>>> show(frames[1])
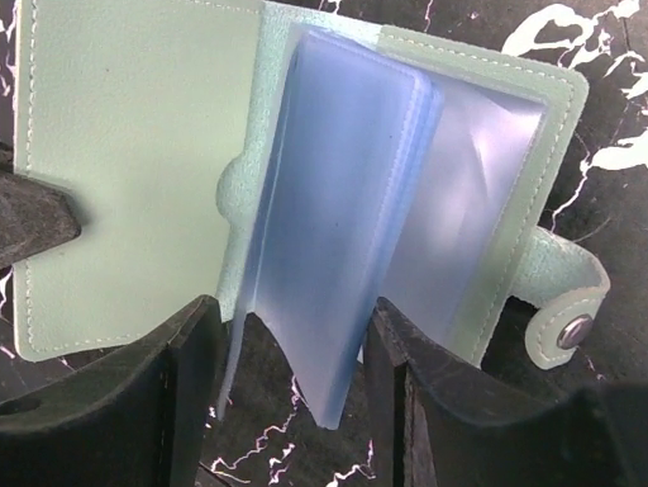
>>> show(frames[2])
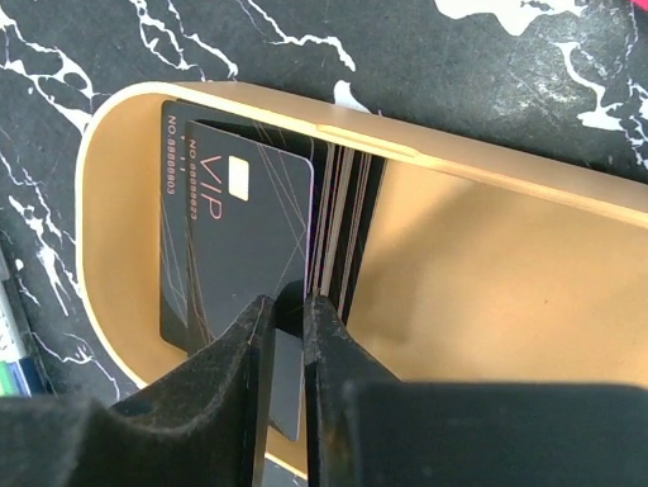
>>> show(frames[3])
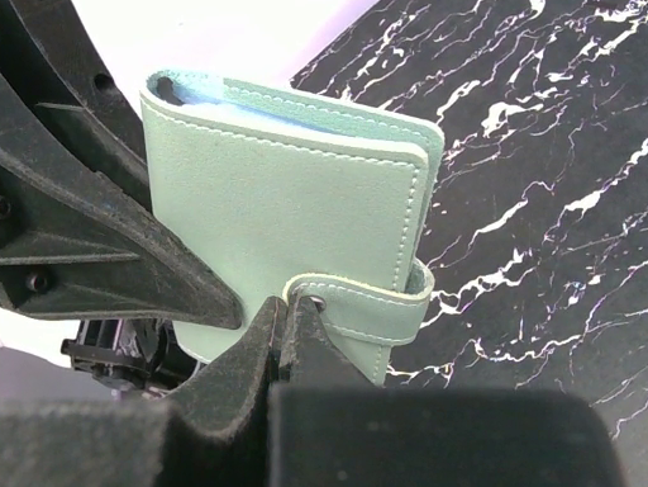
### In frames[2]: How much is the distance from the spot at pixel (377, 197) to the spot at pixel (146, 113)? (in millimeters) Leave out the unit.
74

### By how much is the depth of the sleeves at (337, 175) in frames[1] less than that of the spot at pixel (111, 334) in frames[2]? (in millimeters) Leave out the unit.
50

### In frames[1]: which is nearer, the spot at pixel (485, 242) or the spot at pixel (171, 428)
spot at pixel (171, 428)

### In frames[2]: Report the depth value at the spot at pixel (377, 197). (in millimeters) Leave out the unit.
167

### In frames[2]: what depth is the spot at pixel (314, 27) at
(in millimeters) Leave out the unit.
166

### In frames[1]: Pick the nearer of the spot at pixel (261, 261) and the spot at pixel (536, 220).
spot at pixel (536, 220)

